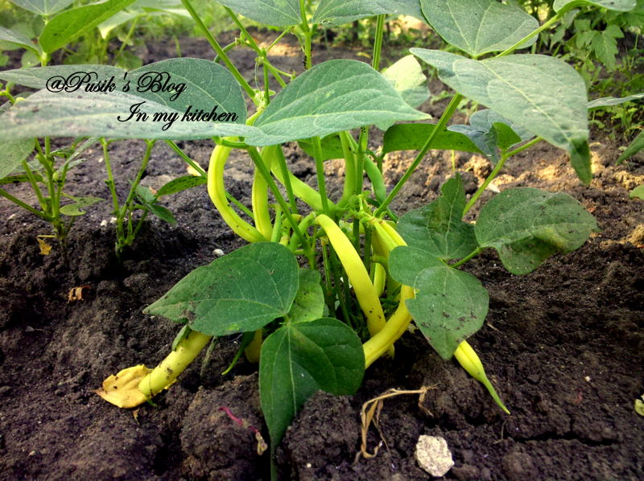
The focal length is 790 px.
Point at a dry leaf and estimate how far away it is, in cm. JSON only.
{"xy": [374, 417], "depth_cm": 54.5}
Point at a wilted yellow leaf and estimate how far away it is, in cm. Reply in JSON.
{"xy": [125, 387], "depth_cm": 60.0}
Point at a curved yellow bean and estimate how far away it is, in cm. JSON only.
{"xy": [354, 273], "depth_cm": 55.1}
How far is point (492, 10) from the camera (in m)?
0.554
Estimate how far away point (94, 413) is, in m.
0.582
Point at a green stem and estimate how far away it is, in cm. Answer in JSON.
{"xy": [422, 151], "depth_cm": 53.3}
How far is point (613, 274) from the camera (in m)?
0.667
